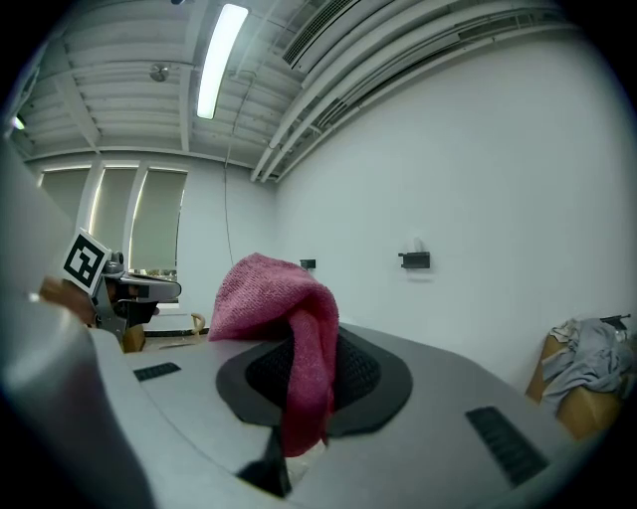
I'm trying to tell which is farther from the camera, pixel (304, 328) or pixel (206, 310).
pixel (206, 310)
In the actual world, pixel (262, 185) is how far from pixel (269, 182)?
about 0.15 m
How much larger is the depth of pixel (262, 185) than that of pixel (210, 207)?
about 0.51 m
